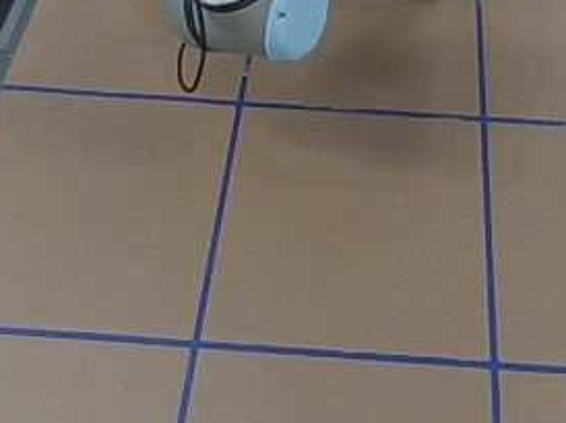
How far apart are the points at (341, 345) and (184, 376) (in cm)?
21.0
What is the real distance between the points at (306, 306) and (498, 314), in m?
0.265
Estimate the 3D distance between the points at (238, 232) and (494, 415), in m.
0.434
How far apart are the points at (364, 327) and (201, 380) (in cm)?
22.6
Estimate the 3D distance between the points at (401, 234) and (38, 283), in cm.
52.1
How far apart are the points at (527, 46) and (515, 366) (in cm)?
57.4
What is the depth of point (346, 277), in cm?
108.0
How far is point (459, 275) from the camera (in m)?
1.084
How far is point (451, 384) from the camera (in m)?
0.994
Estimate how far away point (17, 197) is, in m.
1.153
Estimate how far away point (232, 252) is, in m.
1.101
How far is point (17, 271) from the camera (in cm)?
108.5
